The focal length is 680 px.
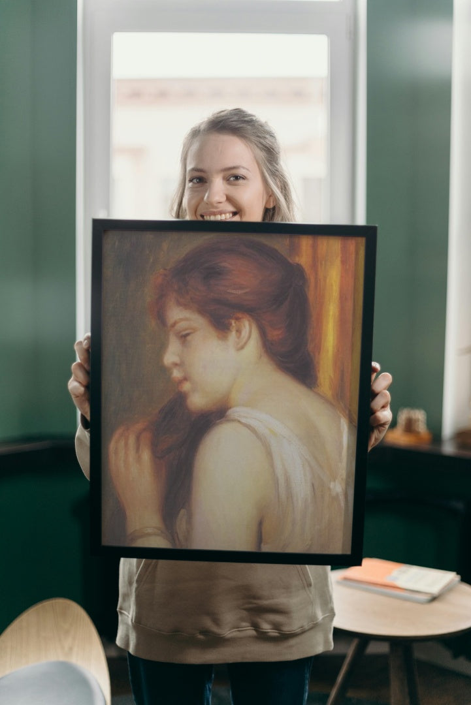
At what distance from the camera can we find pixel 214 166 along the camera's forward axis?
1.10 m

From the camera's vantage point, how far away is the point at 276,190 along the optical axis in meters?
1.16

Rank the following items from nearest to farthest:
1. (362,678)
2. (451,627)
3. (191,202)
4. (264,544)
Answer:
(264,544) < (191,202) < (451,627) < (362,678)

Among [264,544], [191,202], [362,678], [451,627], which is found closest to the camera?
[264,544]

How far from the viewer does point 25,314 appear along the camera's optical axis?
247 cm

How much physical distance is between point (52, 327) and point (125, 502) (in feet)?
5.44

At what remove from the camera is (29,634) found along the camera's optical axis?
972 millimetres

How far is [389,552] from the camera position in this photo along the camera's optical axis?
2547 millimetres

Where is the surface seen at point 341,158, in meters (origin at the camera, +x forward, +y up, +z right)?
(2.58, 0.74, 0.40)

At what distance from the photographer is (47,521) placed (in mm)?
2477

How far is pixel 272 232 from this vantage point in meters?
0.92

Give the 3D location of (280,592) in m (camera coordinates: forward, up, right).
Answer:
(1.04, -0.37, 0.07)

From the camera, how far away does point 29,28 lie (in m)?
2.44

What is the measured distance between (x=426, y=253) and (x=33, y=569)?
6.08ft

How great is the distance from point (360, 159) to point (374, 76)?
0.30 metres

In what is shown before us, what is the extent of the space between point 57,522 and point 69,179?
4.13 ft

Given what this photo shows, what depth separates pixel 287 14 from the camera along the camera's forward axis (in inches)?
98.5

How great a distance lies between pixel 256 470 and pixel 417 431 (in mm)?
1639

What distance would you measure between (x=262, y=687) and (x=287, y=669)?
5 cm

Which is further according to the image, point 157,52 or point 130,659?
point 157,52

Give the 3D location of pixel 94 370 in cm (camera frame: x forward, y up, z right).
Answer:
(93, -2, -19)

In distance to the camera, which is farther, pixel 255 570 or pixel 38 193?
pixel 38 193

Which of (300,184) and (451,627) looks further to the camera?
(300,184)
